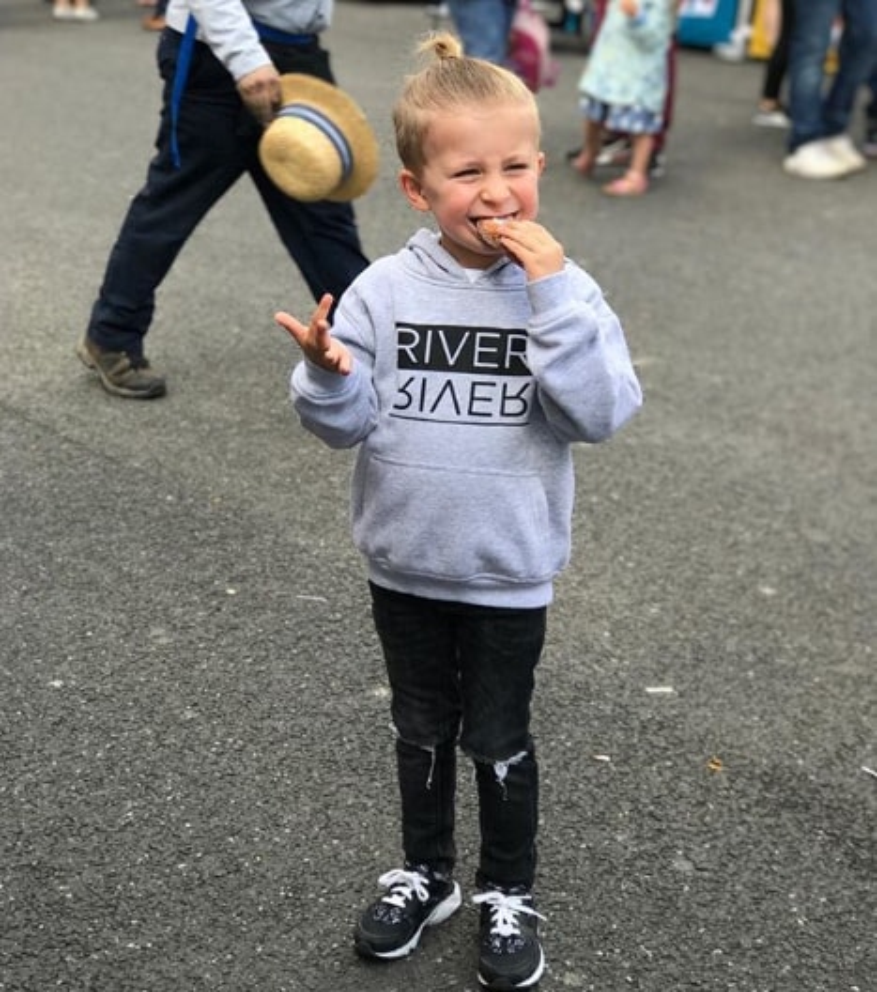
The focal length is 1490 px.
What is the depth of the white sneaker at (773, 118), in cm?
1001.6
